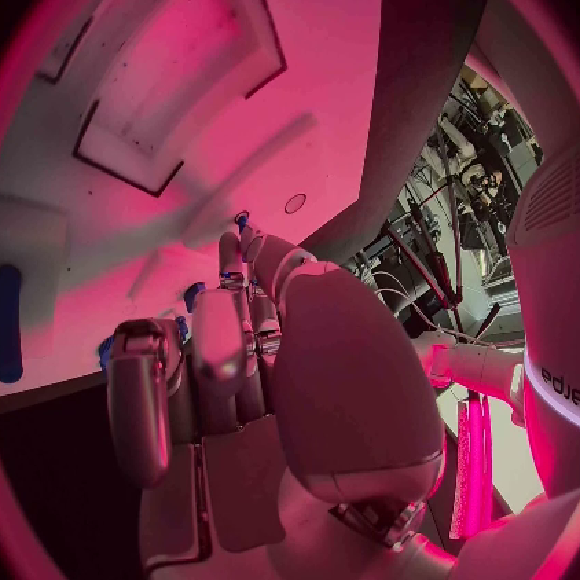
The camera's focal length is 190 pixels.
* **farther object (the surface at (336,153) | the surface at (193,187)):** the surface at (336,153)
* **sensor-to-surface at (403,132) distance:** 160 millimetres
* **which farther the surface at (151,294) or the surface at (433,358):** the surface at (433,358)
